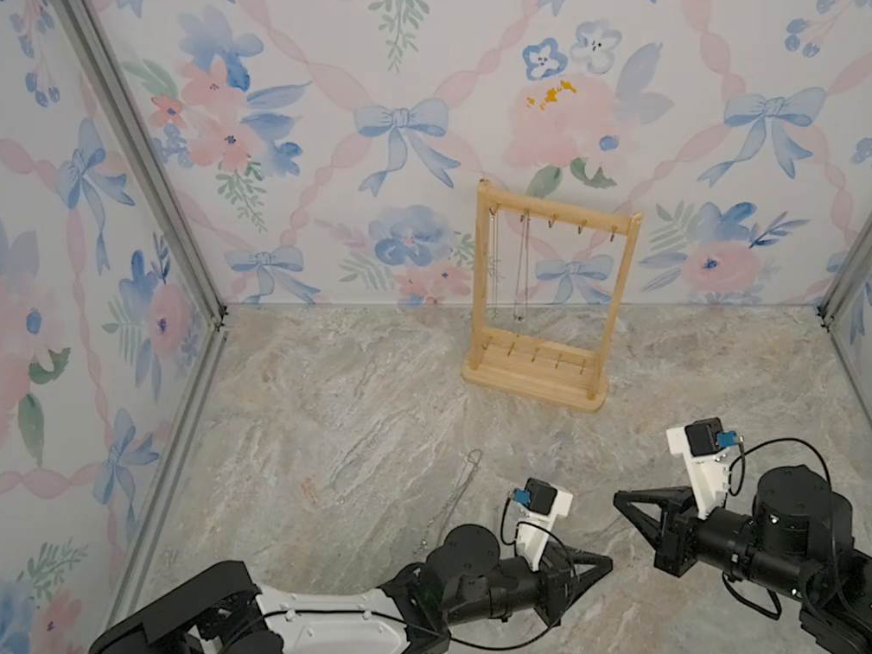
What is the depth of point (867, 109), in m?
0.963
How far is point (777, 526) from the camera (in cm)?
53.8
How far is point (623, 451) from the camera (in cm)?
103.8
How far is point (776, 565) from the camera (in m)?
0.576
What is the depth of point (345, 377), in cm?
113.2
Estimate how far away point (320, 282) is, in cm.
122.9
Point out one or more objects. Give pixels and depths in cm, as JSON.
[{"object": "wooden jewelry display stand", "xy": [511, 364], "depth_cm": 110.7}]
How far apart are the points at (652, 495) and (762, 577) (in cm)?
12.6
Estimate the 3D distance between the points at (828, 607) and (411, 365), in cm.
77.2
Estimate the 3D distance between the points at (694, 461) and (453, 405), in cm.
54.0
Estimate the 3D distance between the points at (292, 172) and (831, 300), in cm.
101.2
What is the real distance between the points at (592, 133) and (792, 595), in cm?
71.9
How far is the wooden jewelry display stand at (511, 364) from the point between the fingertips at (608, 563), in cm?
43.9
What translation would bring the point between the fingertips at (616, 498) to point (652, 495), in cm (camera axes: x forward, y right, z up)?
-4.4, 2.7, 1.1
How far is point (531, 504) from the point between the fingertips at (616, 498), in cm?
9.4
